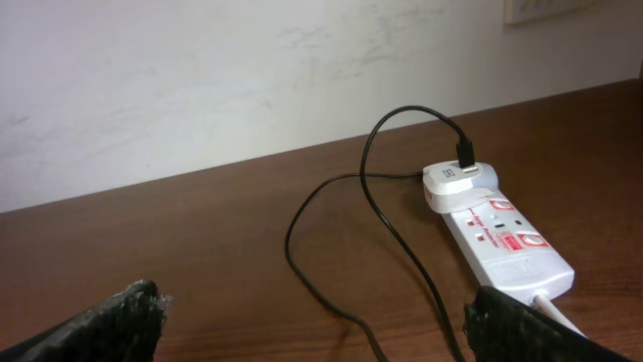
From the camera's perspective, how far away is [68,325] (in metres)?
0.065

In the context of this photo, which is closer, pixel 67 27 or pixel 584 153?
pixel 584 153

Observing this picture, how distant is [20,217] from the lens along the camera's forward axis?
2.139 feet

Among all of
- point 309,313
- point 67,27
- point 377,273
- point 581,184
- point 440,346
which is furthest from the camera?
point 67,27

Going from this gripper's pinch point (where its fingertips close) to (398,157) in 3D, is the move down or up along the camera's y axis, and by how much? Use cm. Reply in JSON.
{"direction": "up", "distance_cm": 7.1}

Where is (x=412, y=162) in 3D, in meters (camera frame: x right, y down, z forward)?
(0.144, -0.027, 0.501)

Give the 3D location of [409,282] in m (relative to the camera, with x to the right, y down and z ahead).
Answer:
(0.086, 0.097, 0.309)

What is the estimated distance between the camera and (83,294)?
0.399 meters

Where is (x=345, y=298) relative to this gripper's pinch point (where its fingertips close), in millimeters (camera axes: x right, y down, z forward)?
(25, 77, 214)

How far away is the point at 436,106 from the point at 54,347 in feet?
2.057

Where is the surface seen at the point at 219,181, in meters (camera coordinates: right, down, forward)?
(-0.180, 0.003, 0.592)

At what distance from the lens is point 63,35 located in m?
0.537

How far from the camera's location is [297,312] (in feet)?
1.005

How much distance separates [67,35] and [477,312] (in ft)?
2.293

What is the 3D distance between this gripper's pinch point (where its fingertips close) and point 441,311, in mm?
220

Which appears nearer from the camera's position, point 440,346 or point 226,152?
point 440,346

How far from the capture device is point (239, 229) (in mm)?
446

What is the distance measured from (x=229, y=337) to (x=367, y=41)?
48.1cm

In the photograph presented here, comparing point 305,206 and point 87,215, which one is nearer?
point 305,206

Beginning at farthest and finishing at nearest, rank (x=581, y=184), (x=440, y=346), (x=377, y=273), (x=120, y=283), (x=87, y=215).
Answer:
(x=87, y=215) > (x=120, y=283) > (x=581, y=184) > (x=377, y=273) > (x=440, y=346)

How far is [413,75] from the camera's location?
0.575 metres

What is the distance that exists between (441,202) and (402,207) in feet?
0.253

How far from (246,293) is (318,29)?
1.387 feet

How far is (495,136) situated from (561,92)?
0.204m

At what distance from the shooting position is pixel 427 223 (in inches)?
14.71

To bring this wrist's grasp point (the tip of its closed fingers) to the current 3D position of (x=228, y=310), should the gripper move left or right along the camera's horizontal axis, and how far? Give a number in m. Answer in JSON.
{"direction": "left", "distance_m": 0.090}

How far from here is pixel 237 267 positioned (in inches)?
14.92
